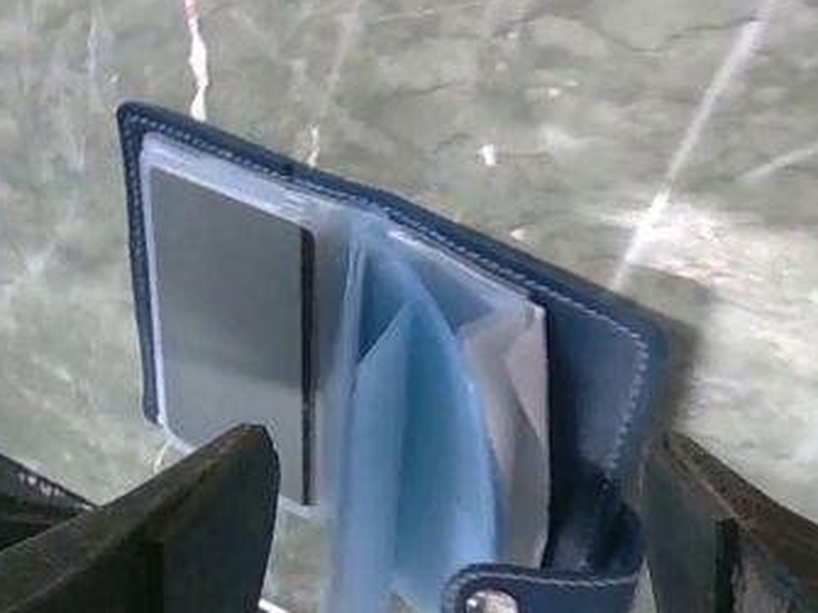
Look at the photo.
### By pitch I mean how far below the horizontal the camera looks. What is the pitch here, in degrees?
47

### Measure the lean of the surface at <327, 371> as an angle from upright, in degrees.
88

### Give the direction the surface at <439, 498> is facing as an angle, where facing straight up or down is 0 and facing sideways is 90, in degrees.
22

